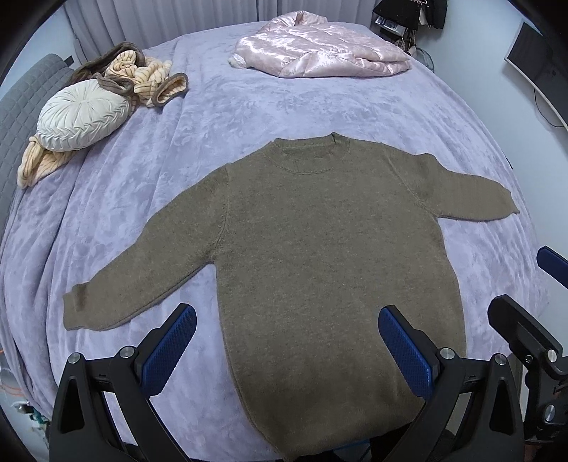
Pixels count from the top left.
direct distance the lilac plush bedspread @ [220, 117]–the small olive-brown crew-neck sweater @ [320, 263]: 404 millimetres.
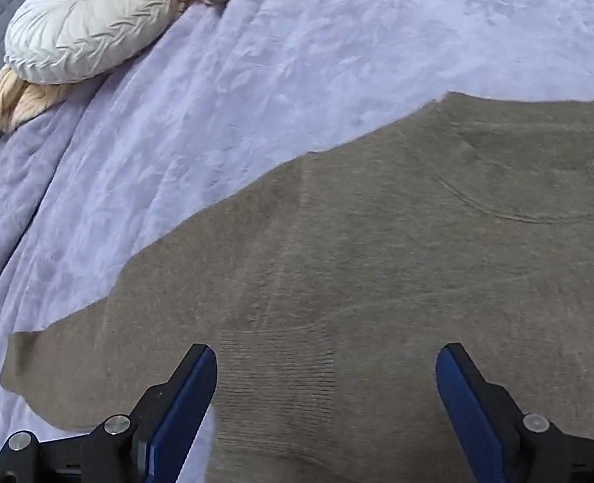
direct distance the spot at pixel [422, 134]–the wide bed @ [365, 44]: 121 millimetres.
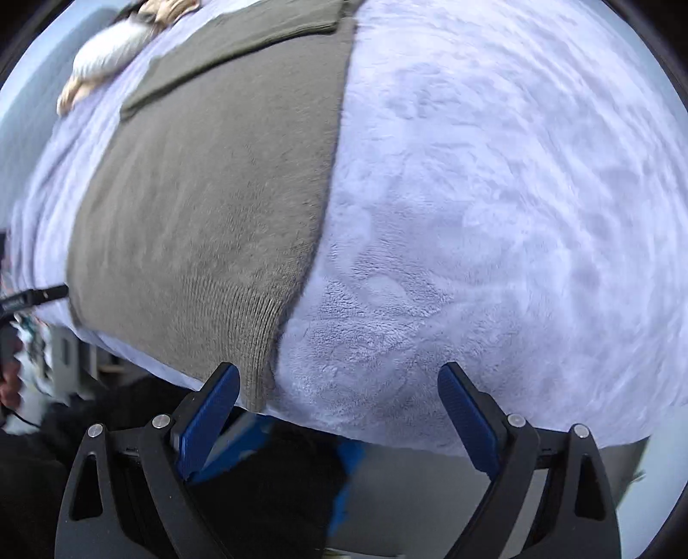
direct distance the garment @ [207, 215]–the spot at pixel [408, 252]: 134 millimetres.
